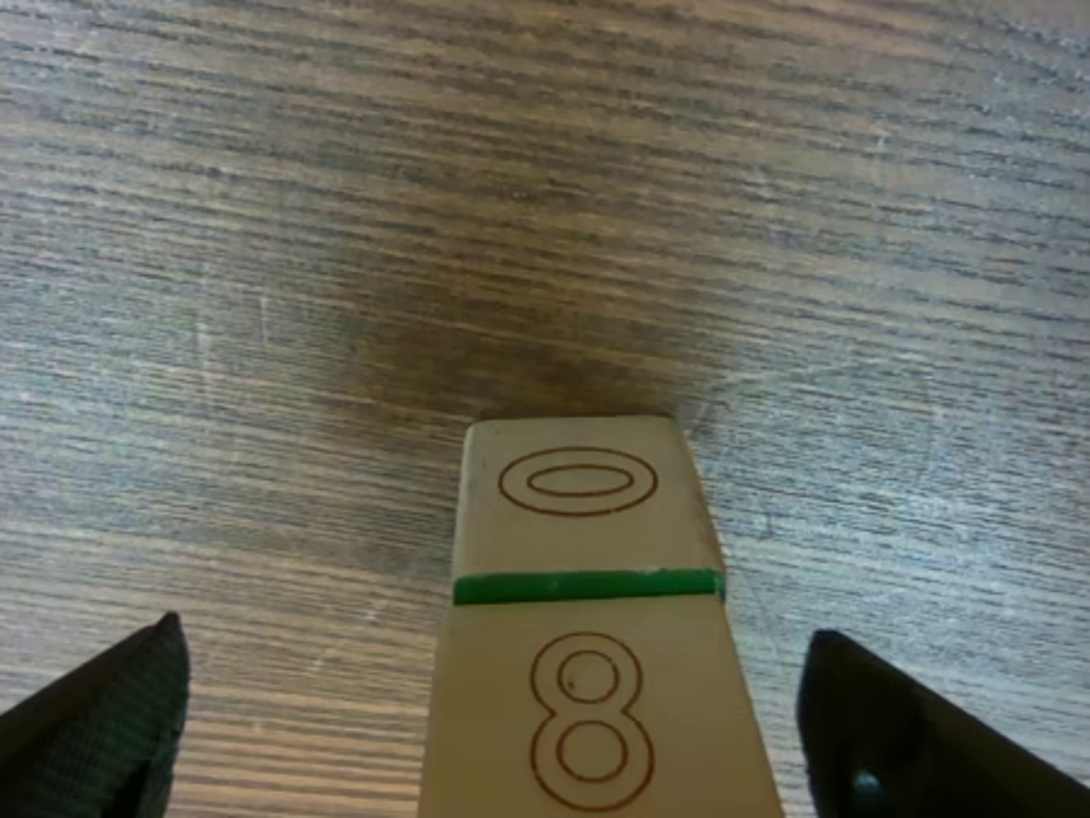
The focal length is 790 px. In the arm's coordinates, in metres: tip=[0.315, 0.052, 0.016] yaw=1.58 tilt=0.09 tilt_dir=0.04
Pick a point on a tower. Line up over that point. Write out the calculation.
Tower: pixel (588, 549)
Going straight down, the gripper lands at: (492, 513)
Offset right in the picture ≈ 0.011 m
Offset up in the picture ≈ 0.018 m (as if seen from straight overhead; perspective puts the point's pixel below the landing spot)
Picture right, in the arm's axes = (cos(yaw), sin(yaw)) = (cos(1.58), sin(1.58)) = (-0.009, 1.000)
Picture up, in the arm's axes = (-sin(yaw), cos(yaw)) = (-1.000, -0.009)
Move = offset right · picture right + offset up · picture up = 0.011 · (-0.009, 1.000) + 0.018 · (-1.000, -0.009) = (-0.018, 0.011) m
Target = tip + move = (0.315, 0.052) + (-0.018, 0.011) = (0.297, 0.063) m
Distance to move = √((-0.018)² + 0.011²) = 0.021 m
Lined up before the move (within 0.02 m)? 0.021 ≥ 0.02, so no
